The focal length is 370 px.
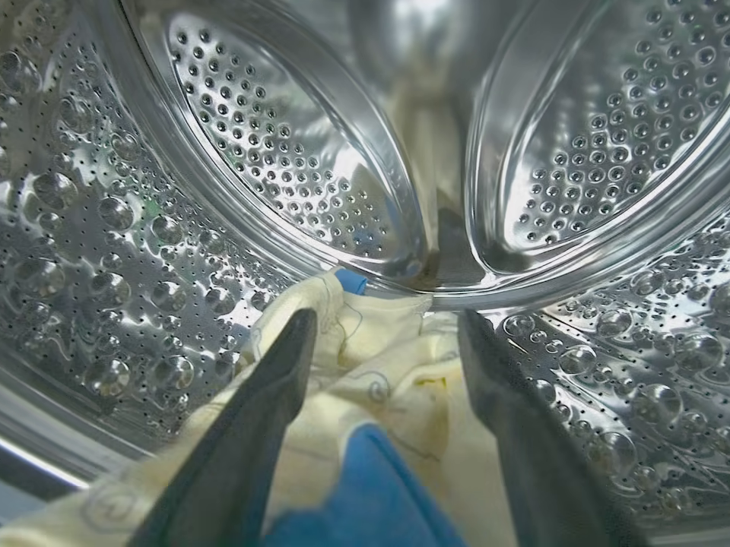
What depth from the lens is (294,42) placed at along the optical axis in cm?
27.3

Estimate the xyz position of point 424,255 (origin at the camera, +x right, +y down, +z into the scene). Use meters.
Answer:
(0.059, -0.018, 0.365)

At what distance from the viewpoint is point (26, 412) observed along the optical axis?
0.441 ft

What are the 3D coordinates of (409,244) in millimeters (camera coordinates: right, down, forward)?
(44, -28, 361)

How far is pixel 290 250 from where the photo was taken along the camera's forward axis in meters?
0.359

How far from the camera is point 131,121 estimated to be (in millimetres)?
281

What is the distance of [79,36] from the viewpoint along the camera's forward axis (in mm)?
241

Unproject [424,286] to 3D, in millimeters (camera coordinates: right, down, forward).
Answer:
(60, 13, 372)

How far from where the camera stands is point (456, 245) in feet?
1.166

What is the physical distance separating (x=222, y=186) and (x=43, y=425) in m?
0.235

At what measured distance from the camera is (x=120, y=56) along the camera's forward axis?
26.9cm

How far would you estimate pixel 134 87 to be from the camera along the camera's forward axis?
0.281 metres

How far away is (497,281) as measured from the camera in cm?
35.9
